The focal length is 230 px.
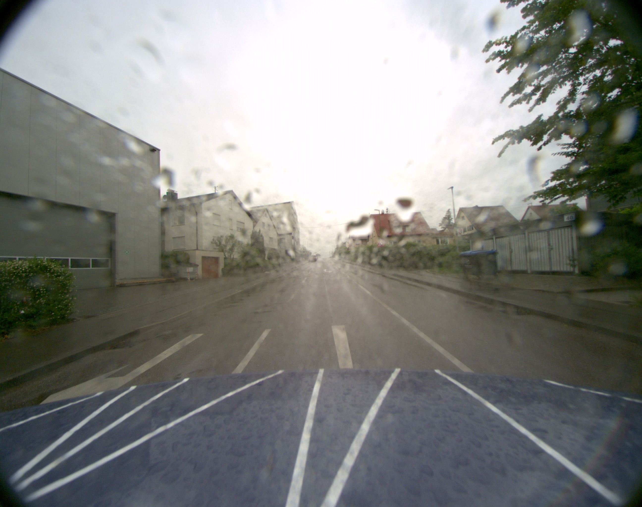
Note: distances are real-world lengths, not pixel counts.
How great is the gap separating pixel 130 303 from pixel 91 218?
9.90m

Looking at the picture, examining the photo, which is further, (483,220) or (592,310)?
(483,220)

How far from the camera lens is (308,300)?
27.9 ft

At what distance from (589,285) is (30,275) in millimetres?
15223

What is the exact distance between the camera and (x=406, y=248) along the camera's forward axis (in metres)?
21.9

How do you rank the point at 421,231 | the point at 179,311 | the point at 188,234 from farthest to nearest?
the point at 421,231
the point at 188,234
the point at 179,311

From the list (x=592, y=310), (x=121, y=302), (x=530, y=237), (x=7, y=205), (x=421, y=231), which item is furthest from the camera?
(x=421, y=231)

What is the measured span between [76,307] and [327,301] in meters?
7.01

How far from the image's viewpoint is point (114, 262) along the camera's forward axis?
1504 centimetres

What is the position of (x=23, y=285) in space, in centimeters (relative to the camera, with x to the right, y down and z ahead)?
(-652, 65, 492)

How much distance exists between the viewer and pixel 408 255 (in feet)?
70.8

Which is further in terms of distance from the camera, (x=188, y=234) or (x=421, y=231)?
(x=421, y=231)

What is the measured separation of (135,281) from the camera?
16096 mm

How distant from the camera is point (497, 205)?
47792mm

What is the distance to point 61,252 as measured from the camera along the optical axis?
12.8m

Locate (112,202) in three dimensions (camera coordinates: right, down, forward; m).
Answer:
(-14.02, -3.57, 15.08)

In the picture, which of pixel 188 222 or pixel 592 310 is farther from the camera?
pixel 188 222

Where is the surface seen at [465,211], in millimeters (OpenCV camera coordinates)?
(29683, -9326, 46875)

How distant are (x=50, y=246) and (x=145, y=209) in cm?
577

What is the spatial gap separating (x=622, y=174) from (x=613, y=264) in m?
3.86

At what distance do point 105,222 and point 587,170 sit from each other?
23587 mm

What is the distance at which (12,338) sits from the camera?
4.73 metres

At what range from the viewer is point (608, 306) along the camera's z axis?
5.49 metres
